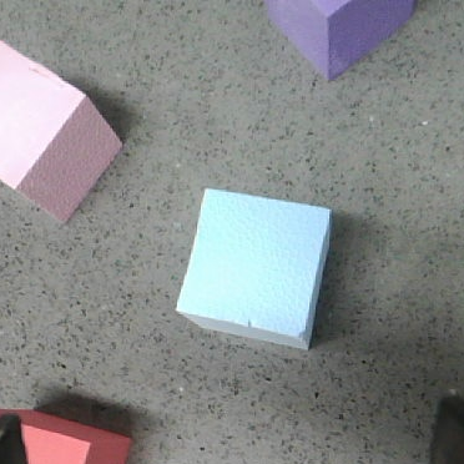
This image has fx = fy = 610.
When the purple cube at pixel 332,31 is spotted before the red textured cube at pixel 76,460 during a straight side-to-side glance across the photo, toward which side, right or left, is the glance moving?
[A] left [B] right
A
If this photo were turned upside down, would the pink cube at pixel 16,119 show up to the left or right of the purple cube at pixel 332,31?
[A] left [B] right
B
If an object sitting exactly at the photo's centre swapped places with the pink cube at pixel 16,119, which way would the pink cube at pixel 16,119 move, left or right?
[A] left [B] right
B
